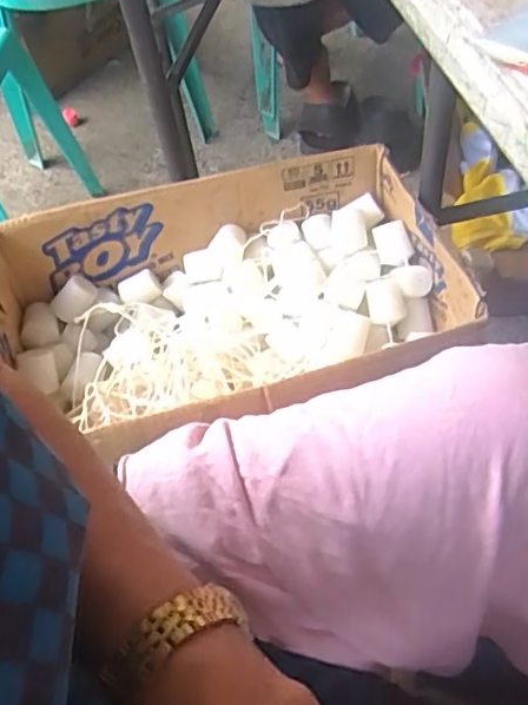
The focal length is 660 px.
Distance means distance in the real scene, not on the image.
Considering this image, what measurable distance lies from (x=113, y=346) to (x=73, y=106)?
1.22 meters

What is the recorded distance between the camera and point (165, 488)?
0.36 m

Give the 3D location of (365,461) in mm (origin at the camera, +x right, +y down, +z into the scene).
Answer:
(51, 54, 334)

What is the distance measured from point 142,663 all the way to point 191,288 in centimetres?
56.4

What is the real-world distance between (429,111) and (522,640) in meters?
0.89

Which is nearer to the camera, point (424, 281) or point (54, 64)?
point (424, 281)

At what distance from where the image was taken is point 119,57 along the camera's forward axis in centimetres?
186.1

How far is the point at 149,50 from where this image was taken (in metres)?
0.66

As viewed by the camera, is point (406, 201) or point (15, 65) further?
point (15, 65)

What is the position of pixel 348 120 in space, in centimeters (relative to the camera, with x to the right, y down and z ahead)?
(18.6, -51.3, 140.3)

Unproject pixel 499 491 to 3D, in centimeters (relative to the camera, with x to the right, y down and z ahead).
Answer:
(11.4, 6.7, 32.3)

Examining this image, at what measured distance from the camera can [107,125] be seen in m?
1.67

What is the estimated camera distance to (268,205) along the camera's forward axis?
0.73 m

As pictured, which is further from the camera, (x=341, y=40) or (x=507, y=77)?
(x=341, y=40)

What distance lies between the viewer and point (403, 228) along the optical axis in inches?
27.39

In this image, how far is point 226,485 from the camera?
34.9cm

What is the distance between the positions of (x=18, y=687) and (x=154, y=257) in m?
0.64

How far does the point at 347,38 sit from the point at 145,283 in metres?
1.27

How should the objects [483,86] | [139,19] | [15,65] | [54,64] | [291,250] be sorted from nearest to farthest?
[483,86] < [139,19] < [291,250] < [15,65] < [54,64]

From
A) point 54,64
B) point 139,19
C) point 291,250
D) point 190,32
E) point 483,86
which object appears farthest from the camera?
point 54,64

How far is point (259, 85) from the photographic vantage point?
1.44m

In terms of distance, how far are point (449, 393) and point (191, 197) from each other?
44.4cm

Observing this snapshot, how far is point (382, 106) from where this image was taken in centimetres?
137.2
